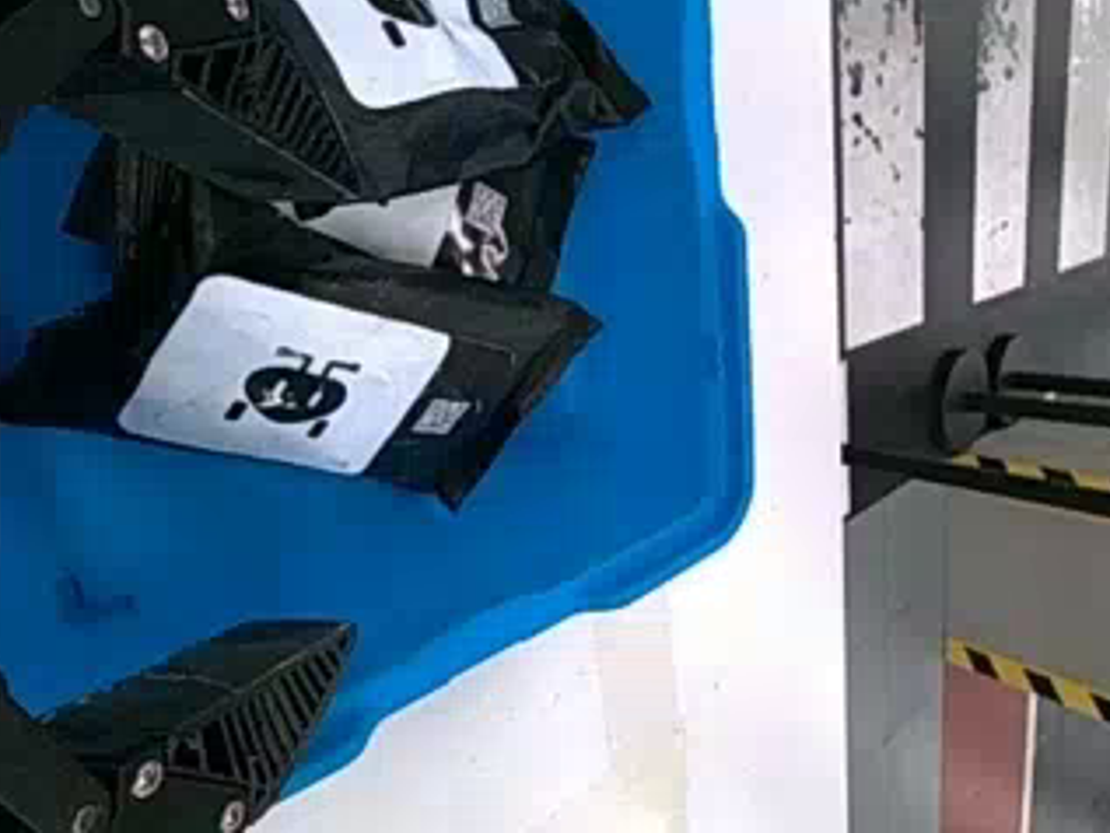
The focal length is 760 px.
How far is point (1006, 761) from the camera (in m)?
3.077
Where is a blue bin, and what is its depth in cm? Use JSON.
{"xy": [162, 544], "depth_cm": 21.1}
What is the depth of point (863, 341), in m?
1.926
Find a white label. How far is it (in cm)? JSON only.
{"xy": [288, 379], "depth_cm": 18.7}
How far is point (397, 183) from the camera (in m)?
0.195
